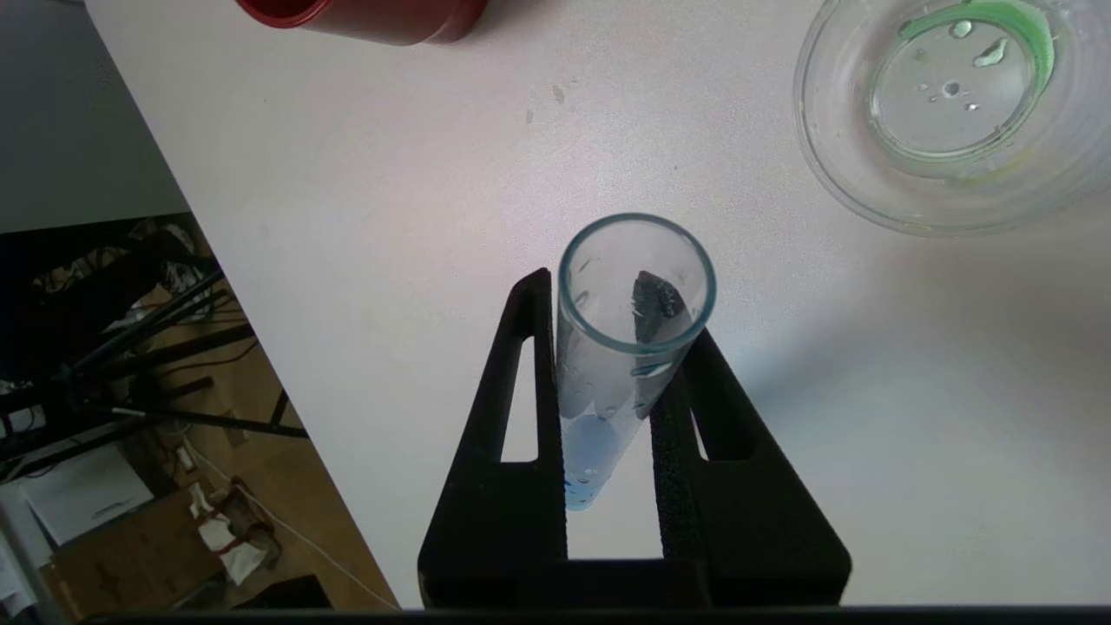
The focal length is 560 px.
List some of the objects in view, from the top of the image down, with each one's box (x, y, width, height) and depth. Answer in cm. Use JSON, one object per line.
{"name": "clear plastic cup", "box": [795, 0, 316, 236], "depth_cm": 19.3}
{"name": "black metal stand", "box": [0, 267, 308, 213], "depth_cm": 107.1}
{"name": "cardboard box", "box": [42, 488, 181, 134], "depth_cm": 196.2}

